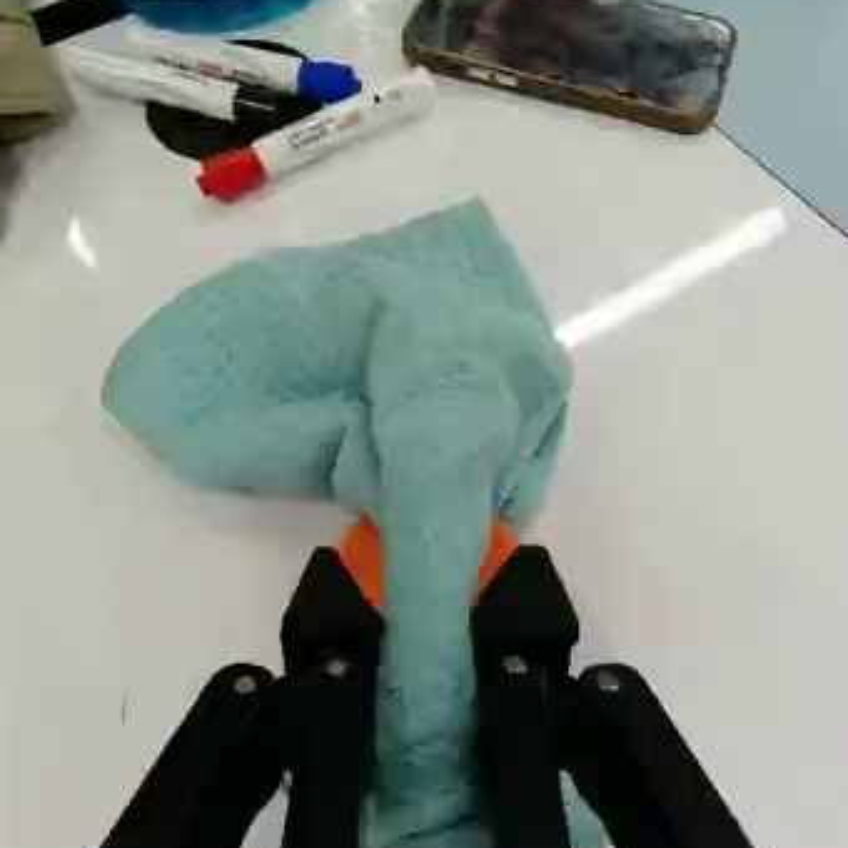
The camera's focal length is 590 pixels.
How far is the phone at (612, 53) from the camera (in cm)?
30.1
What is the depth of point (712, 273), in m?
0.26
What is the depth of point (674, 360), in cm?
23.8
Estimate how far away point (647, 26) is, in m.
0.30
